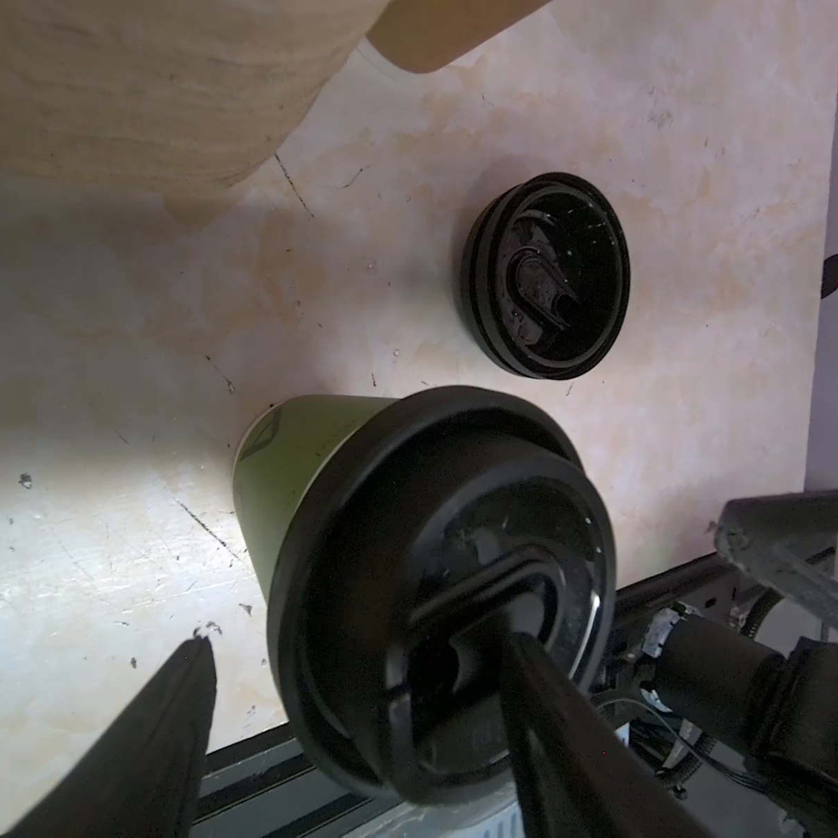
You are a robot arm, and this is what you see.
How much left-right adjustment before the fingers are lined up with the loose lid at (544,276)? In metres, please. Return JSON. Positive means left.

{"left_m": -0.100}

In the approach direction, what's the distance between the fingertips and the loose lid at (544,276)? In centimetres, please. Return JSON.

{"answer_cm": 18.0}

